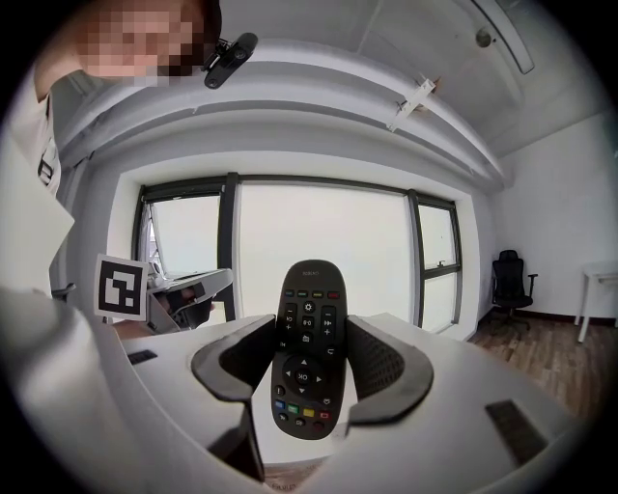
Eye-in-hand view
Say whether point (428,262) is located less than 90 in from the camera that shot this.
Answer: Yes
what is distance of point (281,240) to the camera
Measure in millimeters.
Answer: 1089
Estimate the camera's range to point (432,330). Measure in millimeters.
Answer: 1332
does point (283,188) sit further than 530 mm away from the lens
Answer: Yes
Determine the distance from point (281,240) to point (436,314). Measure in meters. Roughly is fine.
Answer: 1.98
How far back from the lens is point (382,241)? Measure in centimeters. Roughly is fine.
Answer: 127
